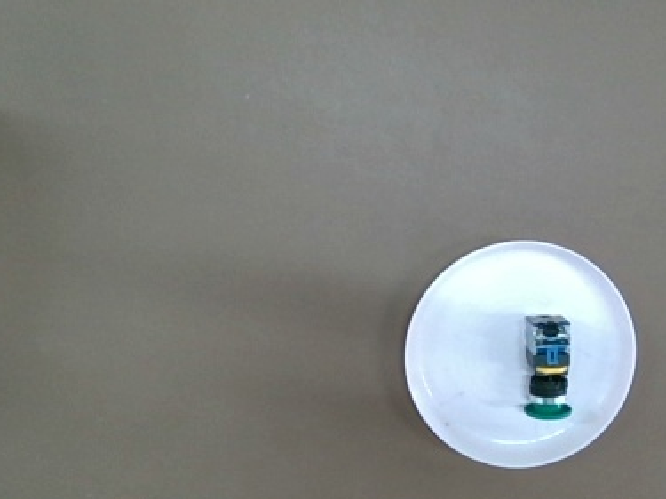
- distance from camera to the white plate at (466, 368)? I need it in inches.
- It's 21.8 inches away.
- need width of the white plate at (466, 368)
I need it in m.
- The white plate at (466, 368): about 0.183 meters.
